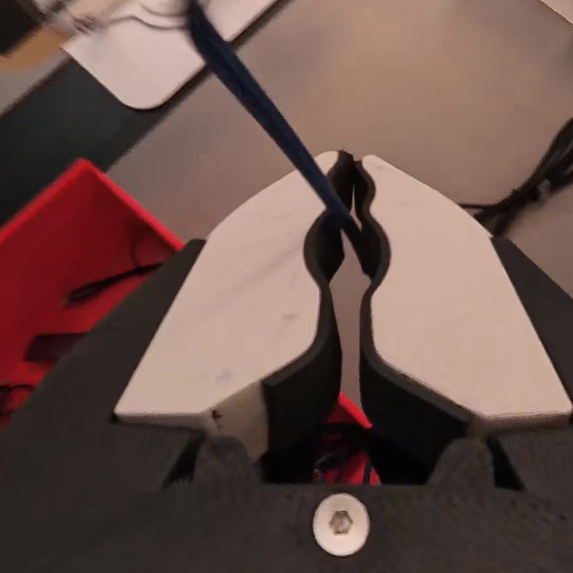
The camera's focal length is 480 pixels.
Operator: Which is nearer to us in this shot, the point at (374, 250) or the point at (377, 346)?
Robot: point at (377, 346)
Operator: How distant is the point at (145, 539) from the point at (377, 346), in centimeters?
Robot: 3.7
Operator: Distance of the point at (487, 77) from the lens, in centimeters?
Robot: 40.3
